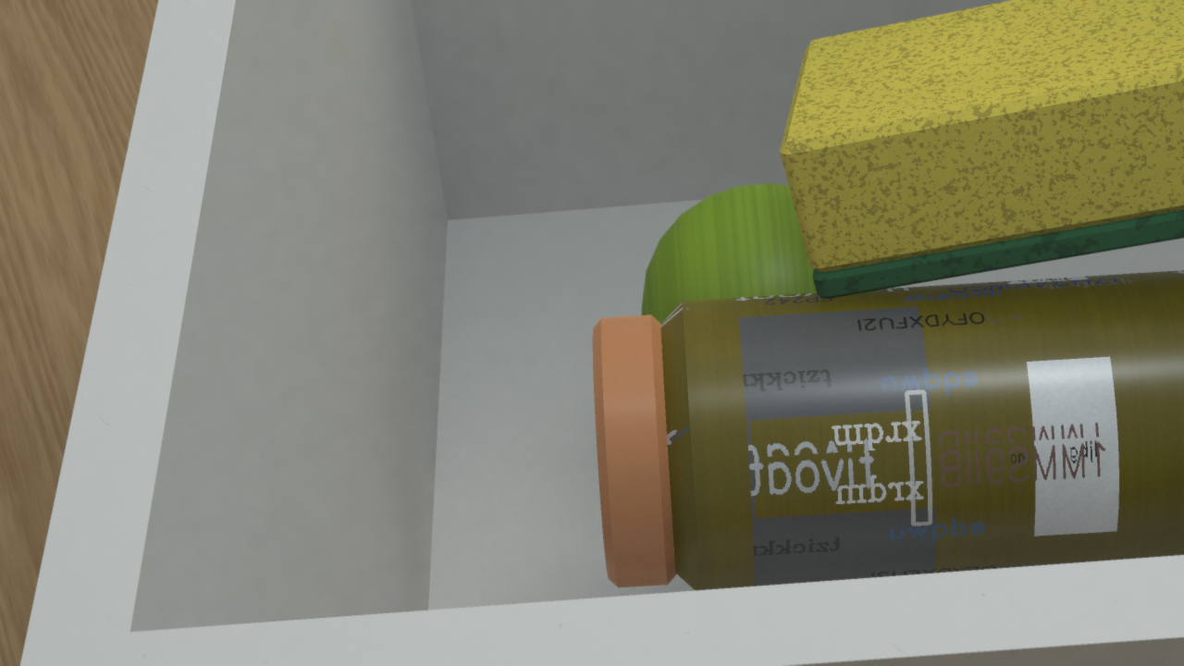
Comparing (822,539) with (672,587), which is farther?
(672,587)

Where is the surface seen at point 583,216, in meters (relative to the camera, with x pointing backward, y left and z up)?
(-0.721, 0.002, 0.033)

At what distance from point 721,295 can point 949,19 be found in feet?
0.27

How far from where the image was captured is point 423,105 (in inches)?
27.01

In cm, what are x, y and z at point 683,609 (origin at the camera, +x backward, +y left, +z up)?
(-31.0, -1.1, -3.3)

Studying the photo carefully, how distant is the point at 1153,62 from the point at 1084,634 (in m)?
0.25

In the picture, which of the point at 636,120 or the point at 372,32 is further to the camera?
the point at 636,120

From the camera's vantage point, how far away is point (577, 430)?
655 mm

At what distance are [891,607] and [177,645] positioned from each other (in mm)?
87

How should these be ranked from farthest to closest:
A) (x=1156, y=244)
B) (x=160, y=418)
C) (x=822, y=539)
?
(x=1156, y=244) > (x=822, y=539) > (x=160, y=418)

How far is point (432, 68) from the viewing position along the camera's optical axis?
69.1cm

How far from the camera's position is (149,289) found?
367 mm

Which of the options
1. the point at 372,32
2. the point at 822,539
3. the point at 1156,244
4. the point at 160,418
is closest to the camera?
the point at 160,418

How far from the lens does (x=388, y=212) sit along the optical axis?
597 mm

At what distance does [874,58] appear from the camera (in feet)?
1.89

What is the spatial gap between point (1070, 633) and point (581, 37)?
1.326 ft

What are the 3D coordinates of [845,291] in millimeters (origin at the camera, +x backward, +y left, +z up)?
(-559, -55, 9)

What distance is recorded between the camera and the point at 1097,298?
1.810 feet

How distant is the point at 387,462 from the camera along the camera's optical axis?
560 mm

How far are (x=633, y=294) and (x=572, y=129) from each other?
5.0 cm

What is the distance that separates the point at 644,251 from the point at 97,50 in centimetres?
21.2

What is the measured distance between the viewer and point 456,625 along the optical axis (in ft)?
1.02

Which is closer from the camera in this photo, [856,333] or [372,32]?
[856,333]
